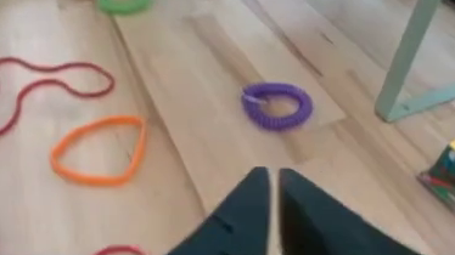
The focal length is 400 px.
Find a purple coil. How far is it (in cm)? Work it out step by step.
Location: (263, 90)
Edge pixels: (243, 106), (312, 106)
Apparent size = 312 - 243 = 69 px
Physical size ~ 5.4 cm
Distance = focal length * physical size / apparent size = 400 * 5.4 / 69 = 31.3 cm
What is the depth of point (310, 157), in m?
0.276
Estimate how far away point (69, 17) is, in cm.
37.4
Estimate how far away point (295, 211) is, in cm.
8.1
